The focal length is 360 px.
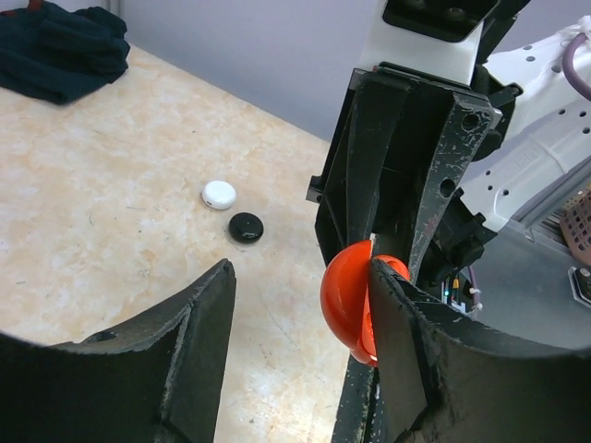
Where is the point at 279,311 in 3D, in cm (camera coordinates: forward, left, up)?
(45.1, 2.6, -11.2)

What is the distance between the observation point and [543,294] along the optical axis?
659mm

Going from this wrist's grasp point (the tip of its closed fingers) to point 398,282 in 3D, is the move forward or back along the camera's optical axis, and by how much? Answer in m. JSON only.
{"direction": "back", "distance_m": 0.032}

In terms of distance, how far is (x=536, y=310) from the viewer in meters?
0.622

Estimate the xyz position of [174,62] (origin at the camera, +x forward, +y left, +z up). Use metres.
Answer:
(0.817, 0.286, 0.364)

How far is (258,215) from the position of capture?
547mm

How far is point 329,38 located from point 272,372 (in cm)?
60.5

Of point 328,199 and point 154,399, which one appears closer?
point 154,399

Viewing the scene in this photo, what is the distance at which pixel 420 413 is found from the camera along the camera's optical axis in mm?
82

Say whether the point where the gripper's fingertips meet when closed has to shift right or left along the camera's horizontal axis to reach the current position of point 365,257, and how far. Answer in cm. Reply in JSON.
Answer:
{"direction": "right", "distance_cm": 2.5}

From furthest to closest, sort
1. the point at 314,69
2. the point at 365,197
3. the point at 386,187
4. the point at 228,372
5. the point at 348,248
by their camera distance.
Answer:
the point at 314,69 → the point at 228,372 → the point at 386,187 → the point at 365,197 → the point at 348,248

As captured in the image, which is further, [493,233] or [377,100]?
[493,233]

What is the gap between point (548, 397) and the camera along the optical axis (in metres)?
0.046

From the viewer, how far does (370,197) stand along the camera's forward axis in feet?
0.579

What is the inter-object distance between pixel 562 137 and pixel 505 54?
15.8cm

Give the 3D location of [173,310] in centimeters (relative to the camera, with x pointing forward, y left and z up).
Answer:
(9.2, 3.3, -2.3)

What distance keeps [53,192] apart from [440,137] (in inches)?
18.38

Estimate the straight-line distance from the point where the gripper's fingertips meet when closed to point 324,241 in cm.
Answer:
7.3

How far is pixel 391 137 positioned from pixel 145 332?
0.508ft

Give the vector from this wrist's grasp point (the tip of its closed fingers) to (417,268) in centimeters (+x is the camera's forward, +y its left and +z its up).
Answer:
(3.0, -5.8, -0.4)

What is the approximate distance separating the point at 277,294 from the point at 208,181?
0.213 meters

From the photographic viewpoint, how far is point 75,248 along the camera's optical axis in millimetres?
411

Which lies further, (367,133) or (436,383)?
(367,133)

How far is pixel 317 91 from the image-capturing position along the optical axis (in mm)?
766

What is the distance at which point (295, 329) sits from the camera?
0.443 metres

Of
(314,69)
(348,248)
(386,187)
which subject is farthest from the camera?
(314,69)

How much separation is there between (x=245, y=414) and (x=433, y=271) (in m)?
0.326
